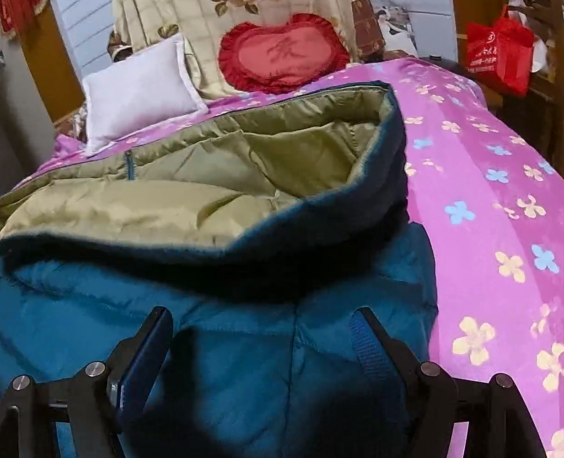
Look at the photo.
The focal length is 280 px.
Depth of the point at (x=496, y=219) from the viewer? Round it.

~10 inches

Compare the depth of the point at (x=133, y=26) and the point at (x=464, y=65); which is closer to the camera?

the point at (x=133, y=26)

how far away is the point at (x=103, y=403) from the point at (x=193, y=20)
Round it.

~45 inches

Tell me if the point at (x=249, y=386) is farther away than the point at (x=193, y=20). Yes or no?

no

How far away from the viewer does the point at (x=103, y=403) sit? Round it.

~2 inches

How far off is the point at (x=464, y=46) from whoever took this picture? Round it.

~33 inches

